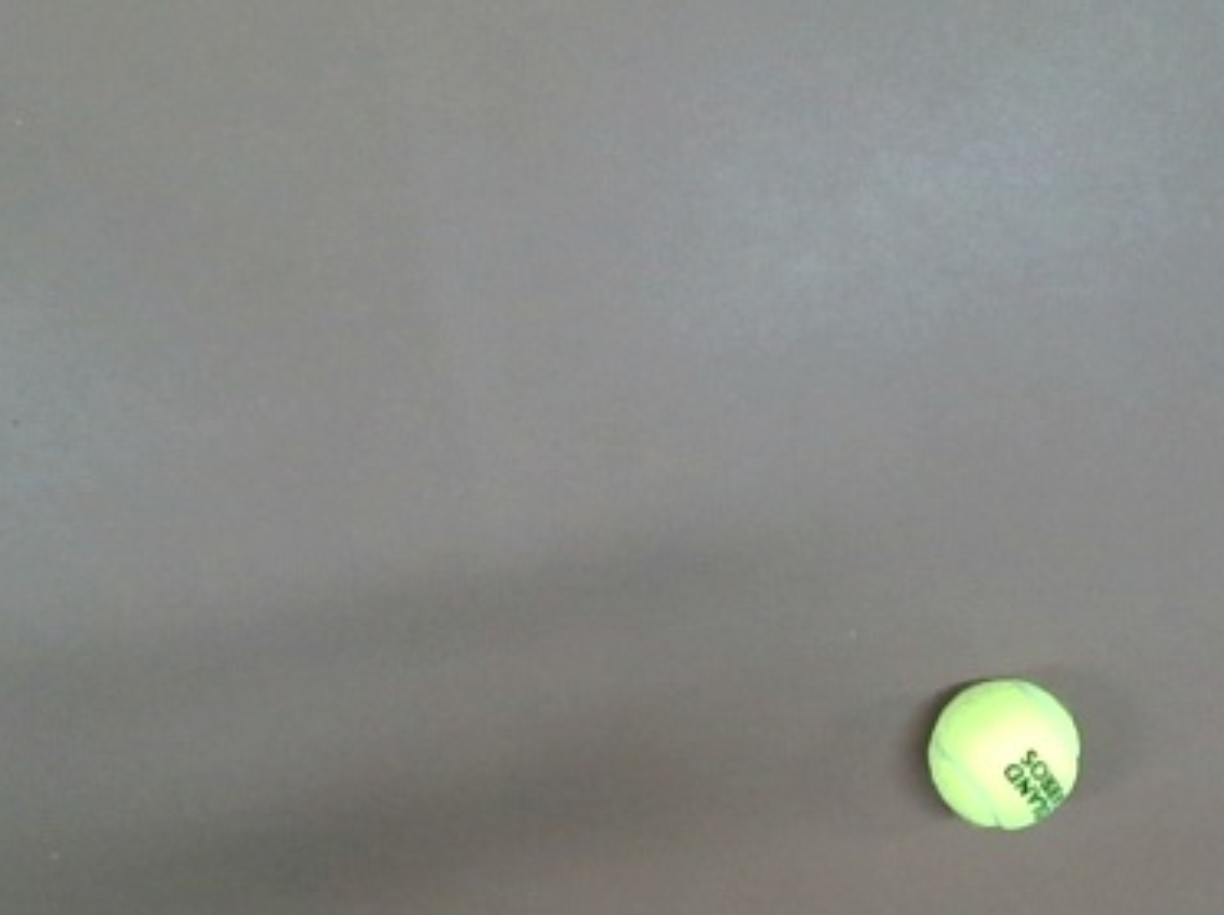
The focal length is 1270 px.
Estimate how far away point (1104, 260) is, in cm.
57.6
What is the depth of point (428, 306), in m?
0.579
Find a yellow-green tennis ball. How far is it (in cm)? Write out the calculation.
Position in the image: (1005, 749)
Endpoints: (1004, 680), (1004, 828)
Apparent span = 828 - 680 = 148 px
Real span ≈ 6.7 cm
Distance = focal length × real span / apparent span = 1270 × 6.7 / 148 = 57.5 cm
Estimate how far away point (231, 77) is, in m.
0.560
